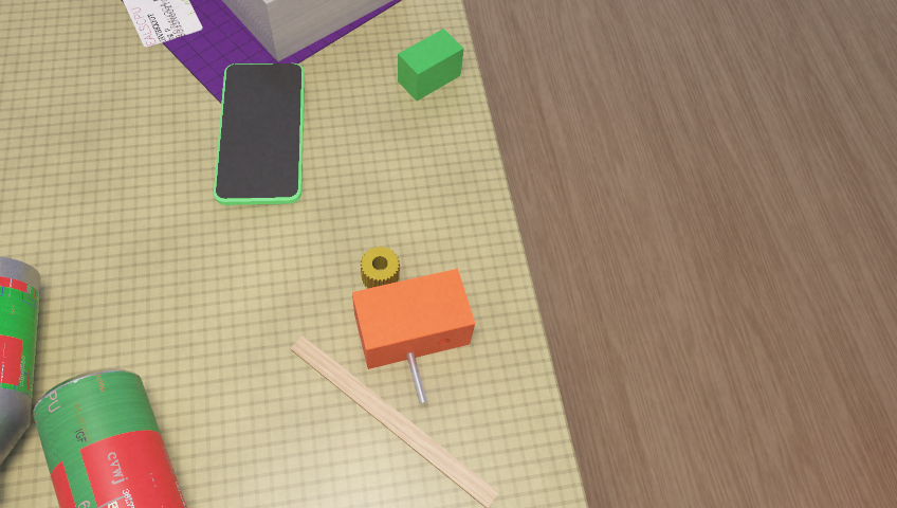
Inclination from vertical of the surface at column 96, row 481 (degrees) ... 86
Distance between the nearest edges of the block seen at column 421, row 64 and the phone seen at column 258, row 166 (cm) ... 8.2
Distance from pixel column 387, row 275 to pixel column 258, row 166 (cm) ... 14.8
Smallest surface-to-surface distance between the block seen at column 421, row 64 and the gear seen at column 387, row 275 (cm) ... 15.9
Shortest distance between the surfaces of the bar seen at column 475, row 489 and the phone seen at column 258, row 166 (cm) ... 11.4
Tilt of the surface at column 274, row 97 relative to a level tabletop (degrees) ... 0
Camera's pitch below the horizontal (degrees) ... 62
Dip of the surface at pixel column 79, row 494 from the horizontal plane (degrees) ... 25
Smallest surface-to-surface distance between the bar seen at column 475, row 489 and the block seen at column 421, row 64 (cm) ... 23.8
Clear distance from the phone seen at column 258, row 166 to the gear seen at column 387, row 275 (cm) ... 7.9
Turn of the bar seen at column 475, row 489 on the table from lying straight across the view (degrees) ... 38
